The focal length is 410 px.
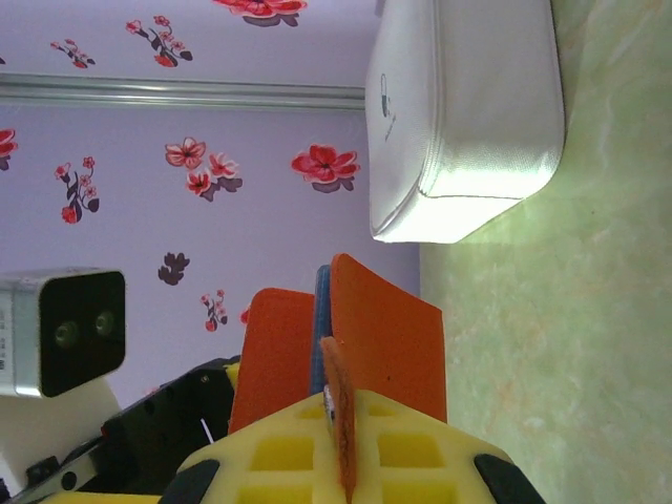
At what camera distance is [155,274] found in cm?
68.1

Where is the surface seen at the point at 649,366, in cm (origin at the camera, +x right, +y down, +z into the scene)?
(15.4, 5.7, 20.1)

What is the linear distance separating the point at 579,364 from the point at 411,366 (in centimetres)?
17.5

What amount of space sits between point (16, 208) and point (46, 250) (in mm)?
87

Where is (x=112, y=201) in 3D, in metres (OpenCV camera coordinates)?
(-0.383, -0.088, 0.688)

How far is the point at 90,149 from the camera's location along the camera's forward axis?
2.277 feet

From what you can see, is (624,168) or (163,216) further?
(163,216)

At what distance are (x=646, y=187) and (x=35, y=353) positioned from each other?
0.270 metres

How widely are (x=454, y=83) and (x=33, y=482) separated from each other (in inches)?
11.35

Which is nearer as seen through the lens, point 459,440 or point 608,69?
point 459,440

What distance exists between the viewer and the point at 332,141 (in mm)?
730

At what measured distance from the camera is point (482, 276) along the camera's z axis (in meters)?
0.397

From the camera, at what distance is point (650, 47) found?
202mm

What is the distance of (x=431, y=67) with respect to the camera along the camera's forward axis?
0.269 meters

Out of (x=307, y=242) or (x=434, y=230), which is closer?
(x=434, y=230)

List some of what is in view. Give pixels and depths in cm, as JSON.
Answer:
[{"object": "white case", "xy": [462, 105], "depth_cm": 26.4}]

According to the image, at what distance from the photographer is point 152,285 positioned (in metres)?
0.679

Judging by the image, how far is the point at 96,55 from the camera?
621mm
